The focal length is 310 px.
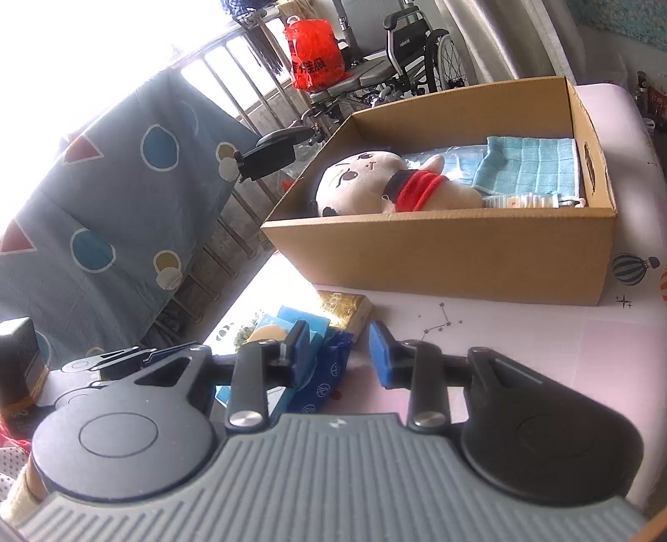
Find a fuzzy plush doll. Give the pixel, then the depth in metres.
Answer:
[374,184], 0.388 metres

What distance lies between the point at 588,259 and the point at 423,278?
0.177 meters

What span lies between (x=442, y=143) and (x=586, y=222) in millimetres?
357

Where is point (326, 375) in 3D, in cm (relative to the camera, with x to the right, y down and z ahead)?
(-1.2, 11.9, 31.6)

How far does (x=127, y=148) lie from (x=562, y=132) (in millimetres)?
1552

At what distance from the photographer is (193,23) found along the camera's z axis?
132.0cm

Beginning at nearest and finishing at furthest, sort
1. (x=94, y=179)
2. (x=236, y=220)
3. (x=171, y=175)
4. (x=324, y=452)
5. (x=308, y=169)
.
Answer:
(x=324, y=452)
(x=308, y=169)
(x=94, y=179)
(x=171, y=175)
(x=236, y=220)

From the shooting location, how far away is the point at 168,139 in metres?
1.247

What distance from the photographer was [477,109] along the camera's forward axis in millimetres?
401

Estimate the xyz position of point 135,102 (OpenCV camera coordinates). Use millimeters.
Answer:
(-955, -761, 1095)

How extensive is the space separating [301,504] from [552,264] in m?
0.267

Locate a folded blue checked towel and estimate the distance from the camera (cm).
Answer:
(537, 165), 35.5 cm

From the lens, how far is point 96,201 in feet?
3.501

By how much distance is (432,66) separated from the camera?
3.408 feet

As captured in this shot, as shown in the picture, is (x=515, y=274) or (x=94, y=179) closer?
(x=515, y=274)

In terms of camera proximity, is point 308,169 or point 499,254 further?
point 308,169

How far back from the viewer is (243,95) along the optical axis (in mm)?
1532

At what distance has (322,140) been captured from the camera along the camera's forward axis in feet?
4.502

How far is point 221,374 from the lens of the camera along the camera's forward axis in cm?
9.1
